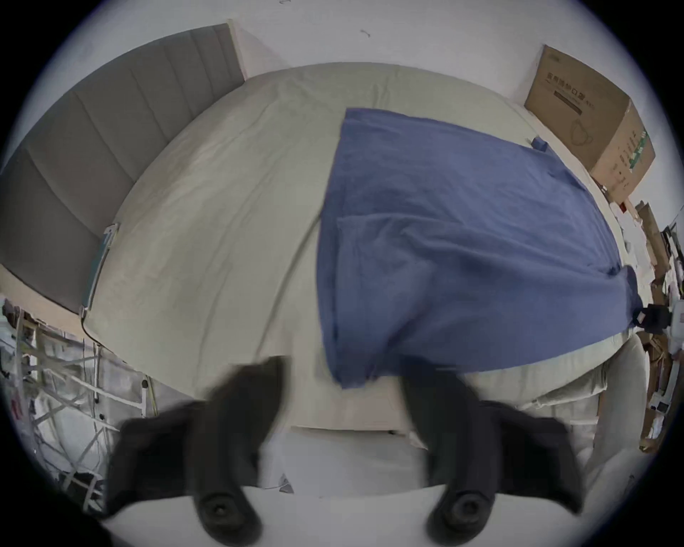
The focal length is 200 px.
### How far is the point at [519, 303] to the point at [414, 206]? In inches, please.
5.5 inches

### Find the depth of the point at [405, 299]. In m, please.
0.145 meters

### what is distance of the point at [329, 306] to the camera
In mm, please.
149 millimeters

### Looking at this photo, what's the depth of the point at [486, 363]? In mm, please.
125 millimeters

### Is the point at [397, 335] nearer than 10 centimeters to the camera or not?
nope

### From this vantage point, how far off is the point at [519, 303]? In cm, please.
14.1 centimeters

